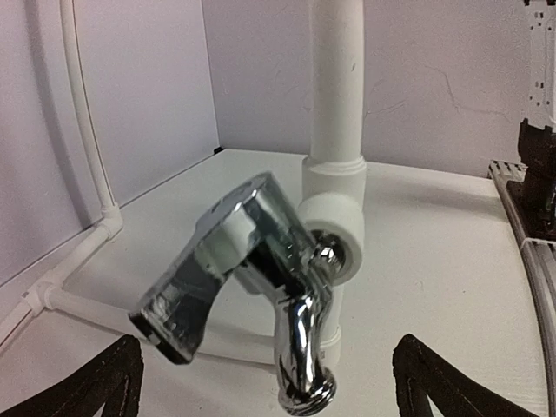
The estimated depth of the spot at pixel (65, 22) from the camera is 0.297 m.
The estimated depth of the silver faucet seen at (261, 252) from the camera is 0.086 m.
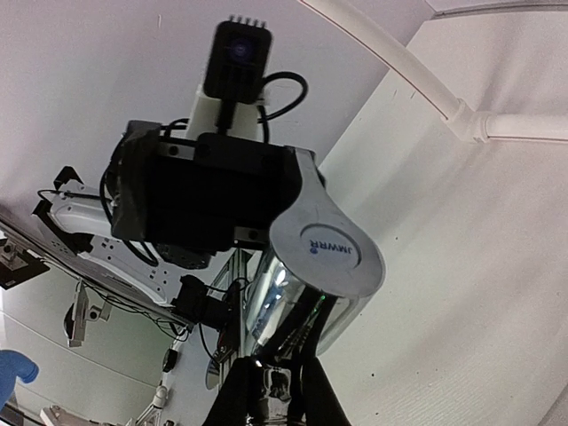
The estimated depth of the small shiny silver metal tap seen at (277, 383) from the camera is 0.080 m.
The estimated depth of the spot at pixel (140, 117) from the camera is 0.587 m.
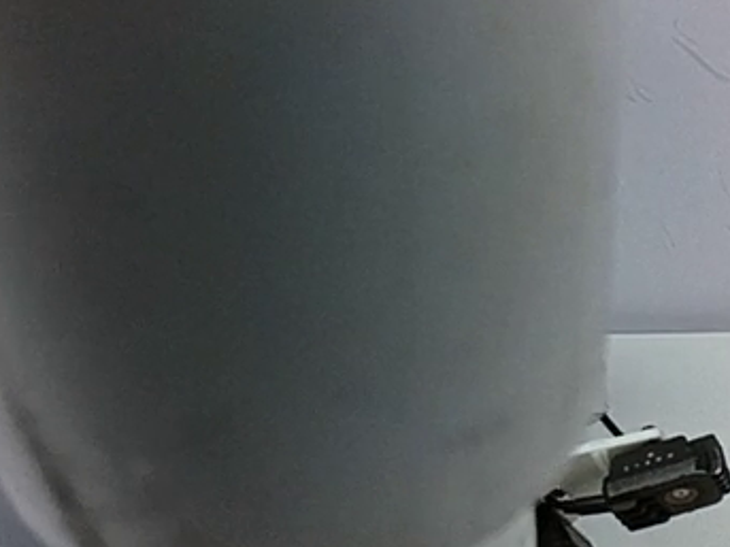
The estimated depth of the spot at pixel (718, 539) from the camera is 0.481 m.
The estimated depth of the spot at pixel (677, 199) from the camera is 0.670 m.
